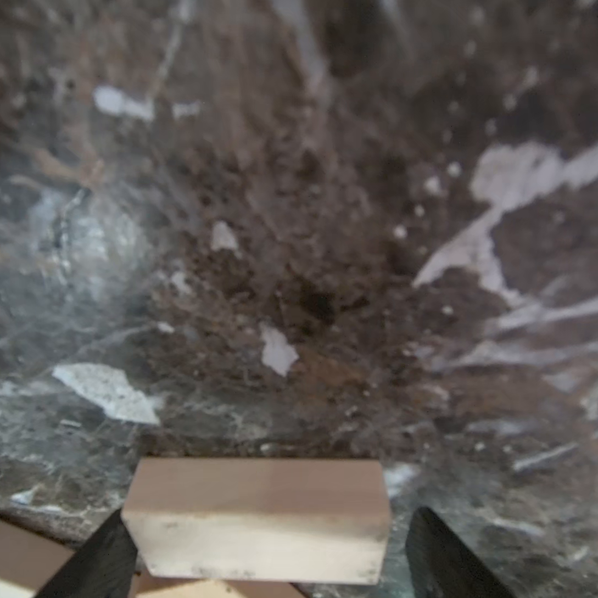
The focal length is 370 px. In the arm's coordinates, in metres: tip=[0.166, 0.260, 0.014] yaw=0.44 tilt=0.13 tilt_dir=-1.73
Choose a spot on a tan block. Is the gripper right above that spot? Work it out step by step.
Tan block: at (255, 521)
Spot straight below the gripper: (272, 531)
Offset right in the picture ~ -0.004 m
Offset up in the picture ~ 0.016 m
Picture right, in the arm's axes = (cos(yaw), sin(yaw)) = (cos(0.44), sin(0.44)) = (0.905, 0.426)
Picture up, in the arm's axes = (-sin(yaw), cos(yaw)) = (-0.426, 0.905)
Move = offset right * picture right + offset up * picture up = -0.004 * (0.905, 0.426) + 0.016 * (-0.426, 0.905) = (-0.010, 0.013) m
Goal = tip + move = (0.166, 0.260) + (-0.010, 0.013) = (0.156, 0.273) m
Length of the move = sqrt((-0.010)**2 + 0.013**2) = 0.016 m
Lined up (within 0.02 m)? 0.016 < 0.02, so yes
